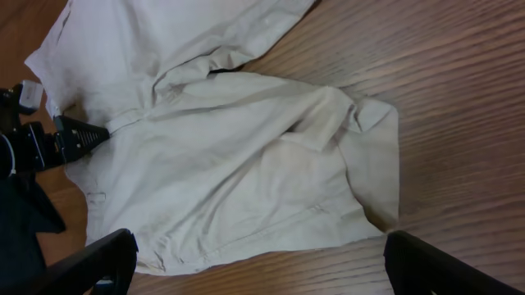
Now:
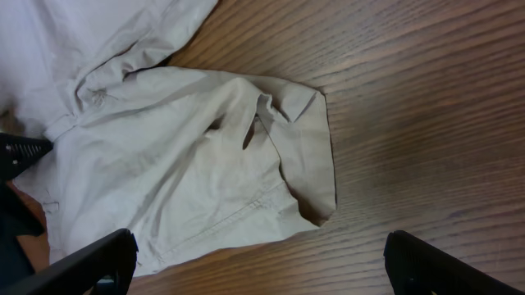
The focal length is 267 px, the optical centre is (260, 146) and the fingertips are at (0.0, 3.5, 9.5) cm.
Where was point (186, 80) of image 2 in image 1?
[265, 85]
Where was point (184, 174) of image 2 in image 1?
[245, 175]
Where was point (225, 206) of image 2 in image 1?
[284, 209]
